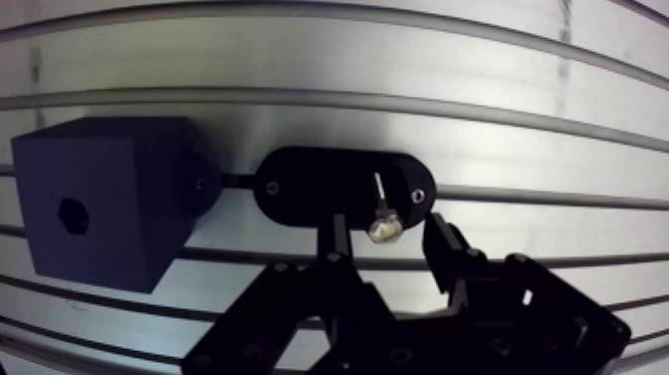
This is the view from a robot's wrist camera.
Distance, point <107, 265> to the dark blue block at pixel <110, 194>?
3.7 cm.
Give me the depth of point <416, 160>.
21.1 cm.
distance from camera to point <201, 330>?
25.5 cm.
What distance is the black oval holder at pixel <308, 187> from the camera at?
21.0 cm.
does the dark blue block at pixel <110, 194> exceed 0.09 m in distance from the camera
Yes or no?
Yes.
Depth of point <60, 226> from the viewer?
15.3 cm.
